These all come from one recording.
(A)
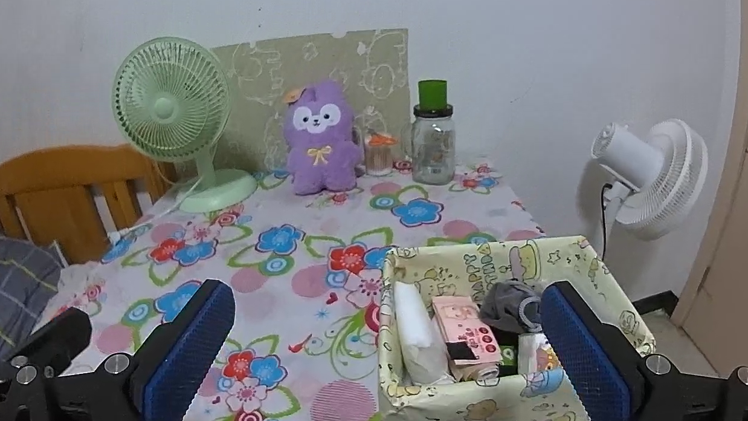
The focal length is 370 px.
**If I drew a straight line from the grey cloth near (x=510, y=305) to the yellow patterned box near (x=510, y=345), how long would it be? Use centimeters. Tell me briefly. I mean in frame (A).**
I get 4.4 cm.

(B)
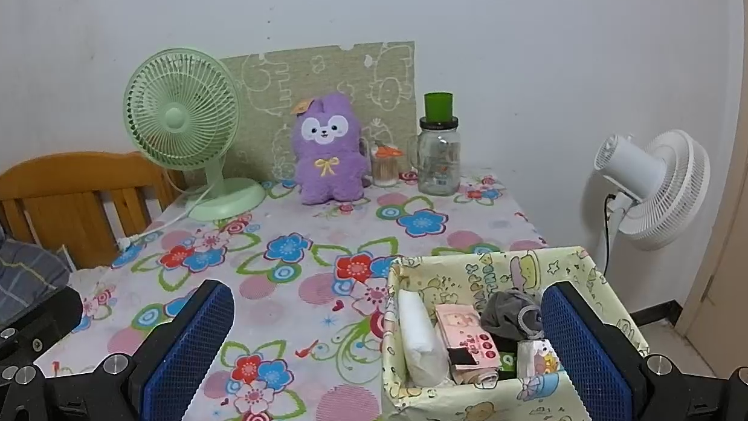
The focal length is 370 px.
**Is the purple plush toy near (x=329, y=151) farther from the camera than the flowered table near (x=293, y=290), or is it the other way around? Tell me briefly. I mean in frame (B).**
Farther: the purple plush toy

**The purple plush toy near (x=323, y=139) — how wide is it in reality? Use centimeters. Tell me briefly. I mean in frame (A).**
Close to 12.5 cm.

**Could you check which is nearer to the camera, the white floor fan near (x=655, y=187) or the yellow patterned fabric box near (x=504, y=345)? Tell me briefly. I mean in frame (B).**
The yellow patterned fabric box sits closer.

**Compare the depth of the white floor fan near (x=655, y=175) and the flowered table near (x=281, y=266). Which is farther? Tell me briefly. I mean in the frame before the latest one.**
Looks like the white floor fan.

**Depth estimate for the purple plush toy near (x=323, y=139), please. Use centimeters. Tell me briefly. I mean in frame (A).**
About 66.9 cm from the camera.

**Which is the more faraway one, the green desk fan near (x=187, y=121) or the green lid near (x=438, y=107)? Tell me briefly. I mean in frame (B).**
The green lid is farther.

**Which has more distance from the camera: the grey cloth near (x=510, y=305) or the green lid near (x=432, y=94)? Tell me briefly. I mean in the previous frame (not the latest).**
Looks like the green lid.

